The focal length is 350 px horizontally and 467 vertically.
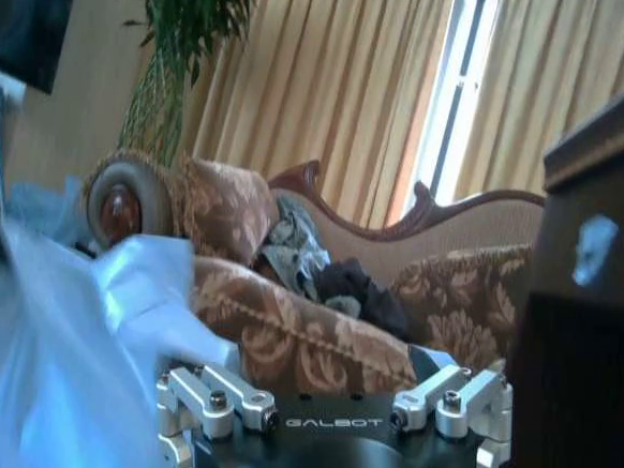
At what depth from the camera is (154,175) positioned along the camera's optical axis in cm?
108.0

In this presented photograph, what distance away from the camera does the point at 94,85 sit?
2.404 metres

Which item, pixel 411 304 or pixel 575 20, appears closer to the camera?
pixel 411 304

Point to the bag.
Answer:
(55, 372)

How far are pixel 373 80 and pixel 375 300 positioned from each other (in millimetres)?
1512

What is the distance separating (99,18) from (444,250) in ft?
7.974

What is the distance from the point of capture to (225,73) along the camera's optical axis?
107.60 inches

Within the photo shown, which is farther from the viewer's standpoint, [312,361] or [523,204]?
[523,204]

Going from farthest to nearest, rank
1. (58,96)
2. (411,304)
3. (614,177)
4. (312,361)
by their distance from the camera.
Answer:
(58,96) → (411,304) → (312,361) → (614,177)

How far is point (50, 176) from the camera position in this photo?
2.218m

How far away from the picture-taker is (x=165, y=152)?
2239 millimetres

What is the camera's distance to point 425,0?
7.851 ft

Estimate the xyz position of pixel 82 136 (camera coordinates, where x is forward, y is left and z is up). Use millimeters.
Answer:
(2396, 1608, 511)

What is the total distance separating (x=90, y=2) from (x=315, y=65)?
1.510 meters

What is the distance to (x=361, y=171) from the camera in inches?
98.78

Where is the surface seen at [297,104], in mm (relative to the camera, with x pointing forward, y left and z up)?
(2637, 111, 732)

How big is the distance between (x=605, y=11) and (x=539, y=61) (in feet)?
1.371

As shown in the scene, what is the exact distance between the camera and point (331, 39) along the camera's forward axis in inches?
100.50
